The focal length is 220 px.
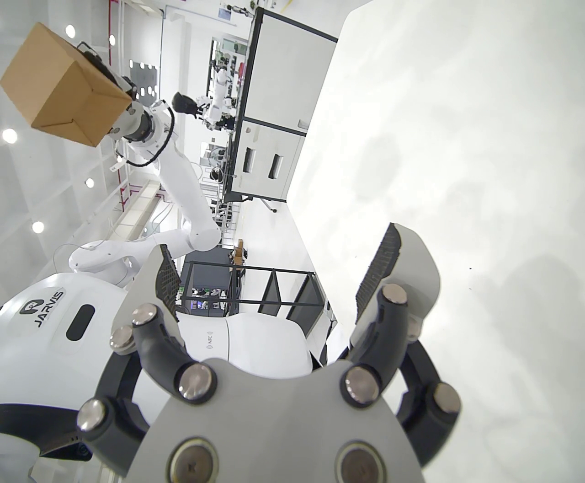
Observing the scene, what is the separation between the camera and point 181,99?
1.900m

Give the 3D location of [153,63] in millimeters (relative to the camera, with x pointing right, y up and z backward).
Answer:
(-3374, 4519, -5417)

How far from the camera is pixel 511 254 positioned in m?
0.190

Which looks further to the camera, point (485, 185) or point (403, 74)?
point (403, 74)

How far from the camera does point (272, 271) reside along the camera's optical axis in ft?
6.051

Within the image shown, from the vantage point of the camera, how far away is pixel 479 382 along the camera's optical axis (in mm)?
199

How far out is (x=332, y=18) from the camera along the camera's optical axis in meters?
2.214

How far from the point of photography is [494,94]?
0.215 metres

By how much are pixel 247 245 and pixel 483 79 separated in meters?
4.629

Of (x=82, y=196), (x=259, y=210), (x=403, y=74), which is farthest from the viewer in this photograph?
(x=82, y=196)

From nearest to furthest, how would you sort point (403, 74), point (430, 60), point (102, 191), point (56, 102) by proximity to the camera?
point (56, 102) → point (430, 60) → point (403, 74) → point (102, 191)

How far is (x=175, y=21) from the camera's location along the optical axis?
16.329 ft

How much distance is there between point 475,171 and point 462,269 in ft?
0.365

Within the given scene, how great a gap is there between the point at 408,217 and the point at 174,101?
7.439 ft

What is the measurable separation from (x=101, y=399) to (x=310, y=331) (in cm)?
203.2

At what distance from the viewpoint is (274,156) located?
1020mm

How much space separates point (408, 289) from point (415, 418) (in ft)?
0.132

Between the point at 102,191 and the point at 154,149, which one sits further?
the point at 102,191

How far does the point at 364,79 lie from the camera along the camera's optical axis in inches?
18.09

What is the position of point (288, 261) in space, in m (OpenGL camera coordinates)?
(0.059, -0.305, -2.599)

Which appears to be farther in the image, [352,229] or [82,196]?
[82,196]

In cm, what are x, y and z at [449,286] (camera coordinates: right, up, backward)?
(19.5, -5.9, -24.5)

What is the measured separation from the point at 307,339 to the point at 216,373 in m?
2.111
